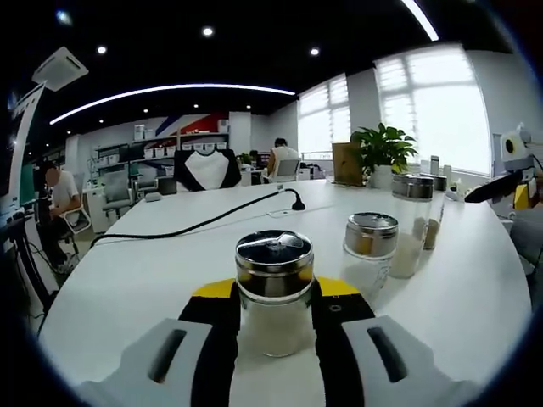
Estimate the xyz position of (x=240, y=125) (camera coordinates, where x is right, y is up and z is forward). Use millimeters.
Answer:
(-1073, 2229, 4765)

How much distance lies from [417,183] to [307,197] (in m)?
0.509

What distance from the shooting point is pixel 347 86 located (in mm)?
2552

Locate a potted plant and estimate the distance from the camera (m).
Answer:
(382, 151), 0.783 m

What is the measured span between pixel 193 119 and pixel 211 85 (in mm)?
1879

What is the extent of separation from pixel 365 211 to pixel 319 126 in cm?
356.0

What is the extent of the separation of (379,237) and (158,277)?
0.244 m

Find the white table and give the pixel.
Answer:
(127, 280)

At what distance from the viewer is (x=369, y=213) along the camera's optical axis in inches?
5.39

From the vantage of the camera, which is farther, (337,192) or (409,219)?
(337,192)

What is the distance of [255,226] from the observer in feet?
1.210

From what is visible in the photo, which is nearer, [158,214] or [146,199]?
[158,214]

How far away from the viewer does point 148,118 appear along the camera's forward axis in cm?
365.5

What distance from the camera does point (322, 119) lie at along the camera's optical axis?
134.14 inches

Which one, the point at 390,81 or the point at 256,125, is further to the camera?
the point at 256,125

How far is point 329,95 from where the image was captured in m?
3.074

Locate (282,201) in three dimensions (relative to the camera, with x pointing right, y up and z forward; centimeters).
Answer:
(1.8, 0.2, 59.4)

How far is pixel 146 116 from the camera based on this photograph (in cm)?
362.0

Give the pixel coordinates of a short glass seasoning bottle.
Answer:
(273, 292)

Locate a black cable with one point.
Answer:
(195, 226)

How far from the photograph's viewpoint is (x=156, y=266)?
0.653 feet
